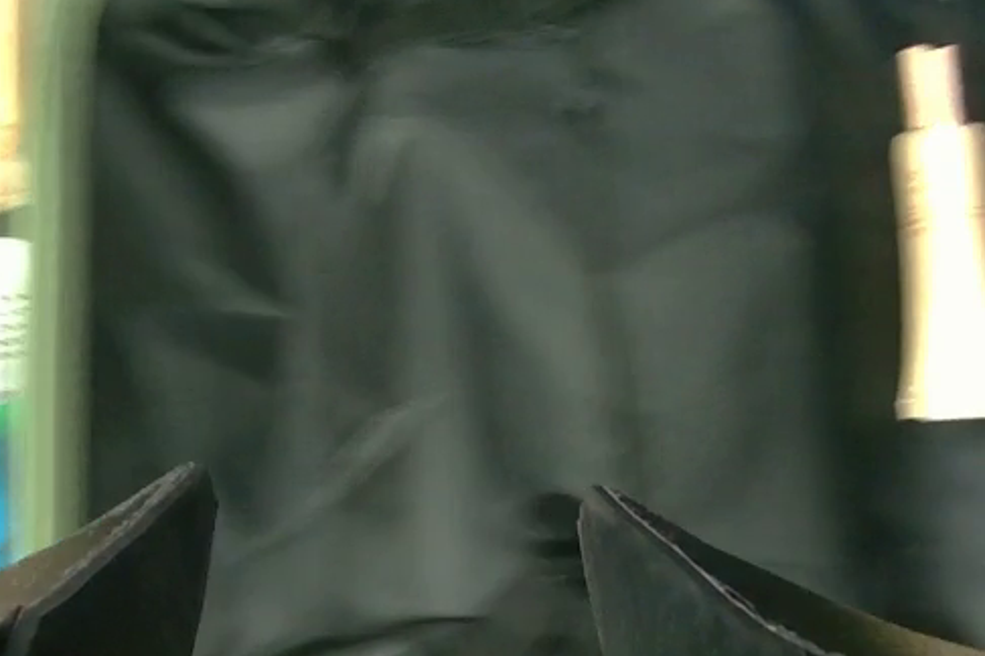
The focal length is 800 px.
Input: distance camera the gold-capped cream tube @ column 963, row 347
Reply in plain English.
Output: Approximately 256 millimetres.
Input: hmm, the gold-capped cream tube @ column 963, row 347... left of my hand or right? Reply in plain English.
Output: That's right.
